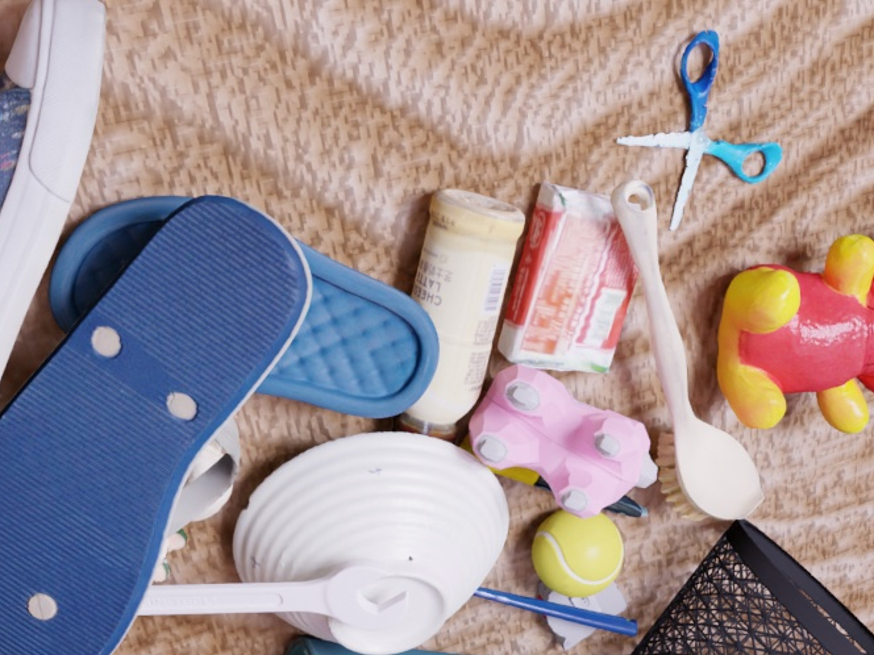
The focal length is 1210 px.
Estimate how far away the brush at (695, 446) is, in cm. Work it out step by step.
Edges: (614, 191), (736, 520)
True span parallel to the image plane ≈ 23.3 cm
Span in pixels = √((736 - 614)² + (520 - 191)²) = 351 px
Distance = focal length × true span / span in pixels = 1210 × 23.3 / 351 = 80.3 cm
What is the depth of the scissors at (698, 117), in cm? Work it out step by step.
Edges: (690, 38), (768, 177)
True span parallel to the image plane ≈ 10.4 cm
Span in pixels = √((768 - 690)² + (177 - 38)²) = 159 px
Distance = focal length × true span / span in pixels = 1210 × 10.4 / 159 = 79.1 cm
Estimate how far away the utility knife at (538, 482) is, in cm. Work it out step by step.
Edges: (461, 447), (647, 509)
True span parallel to the image plane ≈ 13.8 cm
Span in pixels = √((647 - 461)² + (509 - 447)²) = 196 px
Distance = focal length × true span / span in pixels = 1210 × 13.8 / 196 = 85.2 cm
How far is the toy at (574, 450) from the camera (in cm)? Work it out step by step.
Edges: (484, 392), (655, 482)
True span parallel to the image plane ≈ 12.6 cm
Span in pixels = √((655 - 484)² + (482 - 392)²) = 193 px
Distance = focal length × true span / span in pixels = 1210 × 12.6 / 193 = 79.0 cm
